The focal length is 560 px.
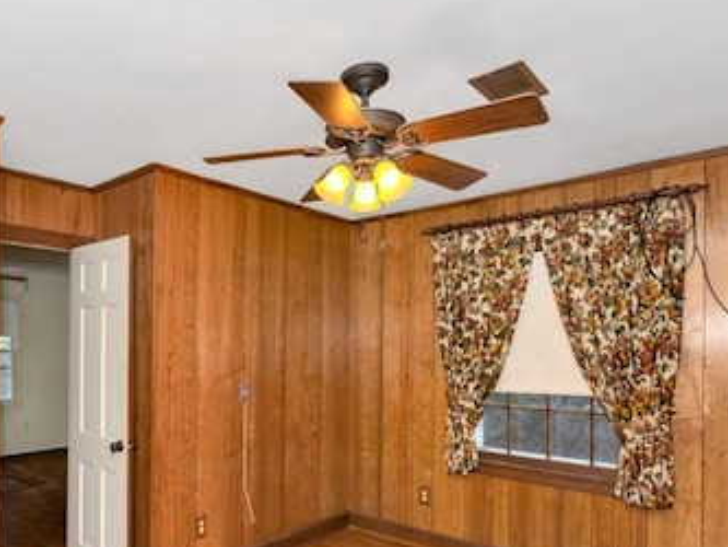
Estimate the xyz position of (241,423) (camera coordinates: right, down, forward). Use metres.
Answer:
(-0.82, 0.99, 3.53)

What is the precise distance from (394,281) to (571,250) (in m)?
1.26

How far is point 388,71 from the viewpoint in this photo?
2.20m

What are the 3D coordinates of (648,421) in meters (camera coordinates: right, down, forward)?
(1.53, 0.86, 3.49)

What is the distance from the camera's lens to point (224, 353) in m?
3.47

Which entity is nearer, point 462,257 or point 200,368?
point 200,368

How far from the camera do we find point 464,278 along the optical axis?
13.8ft

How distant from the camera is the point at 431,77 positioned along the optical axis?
7.72 ft

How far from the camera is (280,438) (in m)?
3.85

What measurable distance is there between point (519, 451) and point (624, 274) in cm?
135

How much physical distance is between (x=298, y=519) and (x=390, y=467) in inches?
33.5

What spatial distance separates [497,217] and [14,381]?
568 centimetres

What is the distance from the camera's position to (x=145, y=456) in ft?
9.82

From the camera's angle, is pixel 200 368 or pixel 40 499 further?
pixel 40 499

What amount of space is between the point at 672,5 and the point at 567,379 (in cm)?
236

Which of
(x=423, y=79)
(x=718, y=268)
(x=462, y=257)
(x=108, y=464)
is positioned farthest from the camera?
(x=462, y=257)

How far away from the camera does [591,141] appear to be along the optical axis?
3291mm

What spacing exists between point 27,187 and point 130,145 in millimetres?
858

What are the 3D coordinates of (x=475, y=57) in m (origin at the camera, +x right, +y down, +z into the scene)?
(0.35, -0.74, 2.24)

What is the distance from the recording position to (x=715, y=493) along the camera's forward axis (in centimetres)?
336

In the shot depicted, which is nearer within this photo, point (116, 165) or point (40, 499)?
point (116, 165)

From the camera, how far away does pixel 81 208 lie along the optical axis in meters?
3.37

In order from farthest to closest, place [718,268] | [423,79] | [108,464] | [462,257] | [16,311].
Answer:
[16,311]
[462,257]
[718,268]
[108,464]
[423,79]
